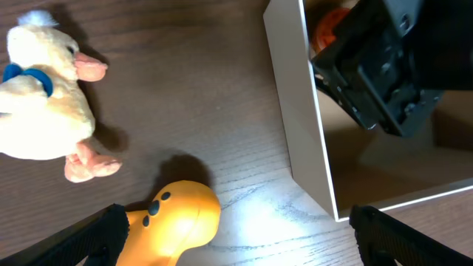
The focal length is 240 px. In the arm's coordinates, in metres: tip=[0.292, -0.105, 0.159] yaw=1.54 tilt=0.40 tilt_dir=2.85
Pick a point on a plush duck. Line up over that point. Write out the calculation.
Plush duck: at (46, 117)
Where the gripper would land: (220, 153)
Gap right in the picture ≈ -0.141 m
Gap up in the picture ≈ 0.039 m
Picture right, in the arm's axes = (cos(yaw), sin(yaw)) = (cos(1.54), sin(1.54)) = (0.031, 1.000)
Picture up, in the arm's axes = (-sin(yaw), cos(yaw)) = (-1.000, 0.031)
Move = gap right * picture right + gap up * picture up = -0.141 * (0.031, 1.000) + 0.039 * (-1.000, 0.031) = (-0.043, -0.140) m
Target = tip + move = (0.292, -0.105) + (-0.043, -0.140) = (0.249, -0.245) m
Length of the move = sqrt((-0.043)^2 + (-0.140)^2) = 0.146 m
Lined up to begin with (within 0.02 m)? 0.146 >= 0.02, so no
